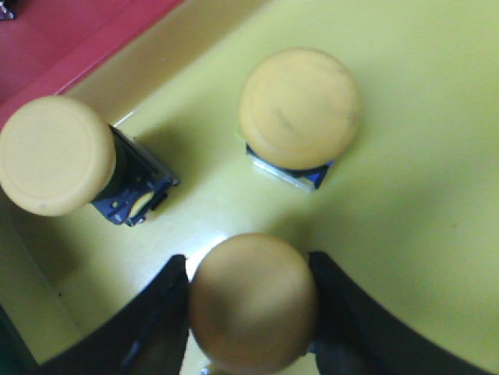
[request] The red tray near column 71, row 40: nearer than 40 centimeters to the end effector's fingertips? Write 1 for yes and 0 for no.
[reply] 1
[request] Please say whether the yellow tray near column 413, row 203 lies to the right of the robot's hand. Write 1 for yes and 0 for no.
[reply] 1
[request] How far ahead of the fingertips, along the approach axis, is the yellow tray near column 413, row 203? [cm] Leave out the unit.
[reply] 7.0
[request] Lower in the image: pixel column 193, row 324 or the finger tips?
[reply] pixel column 193, row 324
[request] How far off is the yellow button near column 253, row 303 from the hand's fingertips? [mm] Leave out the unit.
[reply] 19
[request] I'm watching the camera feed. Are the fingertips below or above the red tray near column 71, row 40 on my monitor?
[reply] below
